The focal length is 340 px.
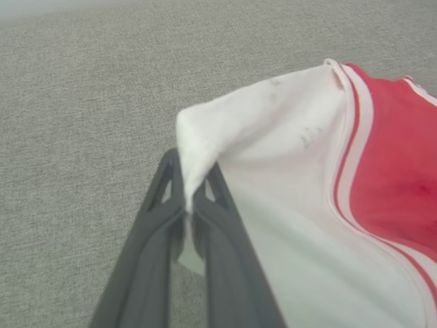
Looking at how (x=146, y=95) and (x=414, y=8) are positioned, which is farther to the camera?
(x=414, y=8)

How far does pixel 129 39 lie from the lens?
0.888ft

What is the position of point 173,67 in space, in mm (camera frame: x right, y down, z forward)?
(-34, -74, 251)

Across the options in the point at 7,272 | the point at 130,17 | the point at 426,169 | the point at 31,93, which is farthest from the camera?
the point at 130,17

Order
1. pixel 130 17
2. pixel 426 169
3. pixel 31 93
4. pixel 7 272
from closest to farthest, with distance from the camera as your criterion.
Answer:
pixel 7 272
pixel 426 169
pixel 31 93
pixel 130 17

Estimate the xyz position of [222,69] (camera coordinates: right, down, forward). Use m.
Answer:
(0.002, -0.071, 0.250)

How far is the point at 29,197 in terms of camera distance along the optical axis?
189mm

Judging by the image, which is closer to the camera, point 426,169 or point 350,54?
point 426,169

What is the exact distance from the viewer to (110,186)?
19.4 centimetres

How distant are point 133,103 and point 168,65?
46 mm

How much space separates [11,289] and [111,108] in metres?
0.121

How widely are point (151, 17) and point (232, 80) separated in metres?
0.109

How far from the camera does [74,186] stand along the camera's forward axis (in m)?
0.193

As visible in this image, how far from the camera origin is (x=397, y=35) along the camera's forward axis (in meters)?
0.284

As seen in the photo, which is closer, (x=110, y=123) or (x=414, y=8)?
(x=110, y=123)

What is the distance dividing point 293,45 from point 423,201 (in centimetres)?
14.9

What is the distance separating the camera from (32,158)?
0.202 meters

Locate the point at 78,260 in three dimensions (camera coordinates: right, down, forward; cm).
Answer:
(-7.2, 4.9, 17.3)

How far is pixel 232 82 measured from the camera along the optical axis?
243 millimetres

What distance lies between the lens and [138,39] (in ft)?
0.888

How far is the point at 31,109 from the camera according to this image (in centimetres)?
22.3

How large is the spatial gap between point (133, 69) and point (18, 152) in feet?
0.325
